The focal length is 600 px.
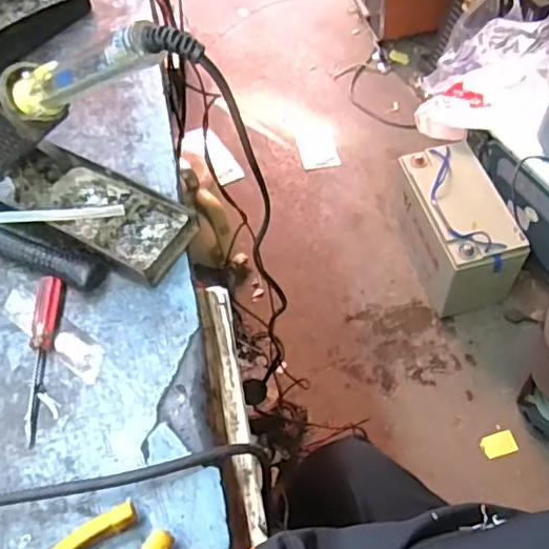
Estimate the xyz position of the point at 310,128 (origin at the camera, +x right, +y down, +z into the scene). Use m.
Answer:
(0.120, -0.427, 1.739)

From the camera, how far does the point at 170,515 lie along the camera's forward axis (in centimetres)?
38.0

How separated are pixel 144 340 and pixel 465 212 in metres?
0.962

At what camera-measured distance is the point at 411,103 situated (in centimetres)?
175.9

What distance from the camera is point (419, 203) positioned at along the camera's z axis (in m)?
1.307

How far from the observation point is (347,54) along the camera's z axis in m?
1.966

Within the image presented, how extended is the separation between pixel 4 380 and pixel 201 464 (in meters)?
0.152

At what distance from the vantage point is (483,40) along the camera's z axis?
4.447ft

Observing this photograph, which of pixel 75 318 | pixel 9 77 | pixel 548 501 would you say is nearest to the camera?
pixel 9 77

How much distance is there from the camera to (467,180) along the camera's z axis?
1276mm

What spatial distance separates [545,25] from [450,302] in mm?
636

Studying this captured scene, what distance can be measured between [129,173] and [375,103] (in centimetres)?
139.9

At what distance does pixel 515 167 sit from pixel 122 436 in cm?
112.3

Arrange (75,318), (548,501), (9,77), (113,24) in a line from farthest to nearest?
(548,501), (113,24), (75,318), (9,77)

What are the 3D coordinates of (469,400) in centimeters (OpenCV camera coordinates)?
(42.9, 27.2, 124.4)

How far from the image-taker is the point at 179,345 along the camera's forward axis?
442mm

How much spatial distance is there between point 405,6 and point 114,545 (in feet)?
5.979

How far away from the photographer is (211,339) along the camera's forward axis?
1.558ft

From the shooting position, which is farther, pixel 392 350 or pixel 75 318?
pixel 392 350

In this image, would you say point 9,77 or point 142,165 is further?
point 142,165

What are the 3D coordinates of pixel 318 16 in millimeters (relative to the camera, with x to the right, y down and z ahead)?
(171, -915, 2099)

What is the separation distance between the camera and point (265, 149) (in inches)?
67.63

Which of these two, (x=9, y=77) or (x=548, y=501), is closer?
(x=9, y=77)
